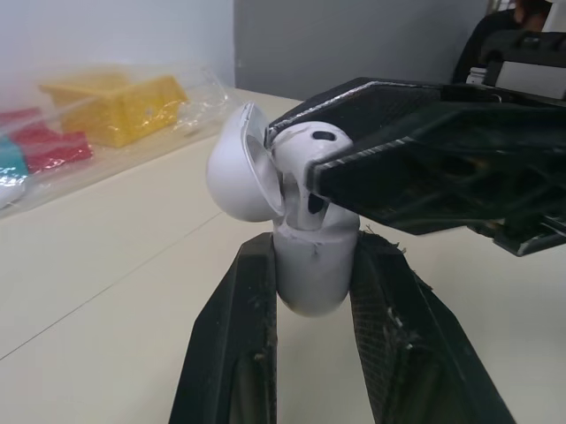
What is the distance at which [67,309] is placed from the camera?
9.20 inches

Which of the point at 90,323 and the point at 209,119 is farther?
the point at 209,119

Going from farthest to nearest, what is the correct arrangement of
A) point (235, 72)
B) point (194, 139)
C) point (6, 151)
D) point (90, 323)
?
point (235, 72) → point (194, 139) → point (6, 151) → point (90, 323)

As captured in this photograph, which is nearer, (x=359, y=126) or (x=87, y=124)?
(x=359, y=126)

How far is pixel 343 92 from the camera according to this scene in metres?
0.082

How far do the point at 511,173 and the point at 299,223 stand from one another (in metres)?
0.041

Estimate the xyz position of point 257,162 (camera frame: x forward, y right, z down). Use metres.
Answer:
(0.070, -0.006, -0.010)

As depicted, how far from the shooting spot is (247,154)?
0.223 ft

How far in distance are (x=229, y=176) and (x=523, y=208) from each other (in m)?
0.061

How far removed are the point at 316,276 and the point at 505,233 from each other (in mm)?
62

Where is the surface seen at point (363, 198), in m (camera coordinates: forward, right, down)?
(0.067, 0.015, -0.003)

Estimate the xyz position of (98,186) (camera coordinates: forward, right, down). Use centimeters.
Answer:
(38.6, -20.9, -2.8)

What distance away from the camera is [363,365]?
74mm

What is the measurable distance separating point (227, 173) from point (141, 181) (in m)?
0.367

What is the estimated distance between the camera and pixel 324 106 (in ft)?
0.268

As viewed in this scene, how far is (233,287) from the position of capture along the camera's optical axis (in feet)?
0.220

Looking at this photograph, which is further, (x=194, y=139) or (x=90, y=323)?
(x=194, y=139)

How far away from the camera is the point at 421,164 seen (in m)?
0.062

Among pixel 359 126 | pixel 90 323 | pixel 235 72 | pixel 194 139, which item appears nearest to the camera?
pixel 359 126

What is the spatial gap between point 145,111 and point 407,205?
487 mm

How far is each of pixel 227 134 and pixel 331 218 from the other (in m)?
0.029

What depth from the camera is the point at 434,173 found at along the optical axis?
63mm

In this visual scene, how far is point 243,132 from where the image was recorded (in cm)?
7.3
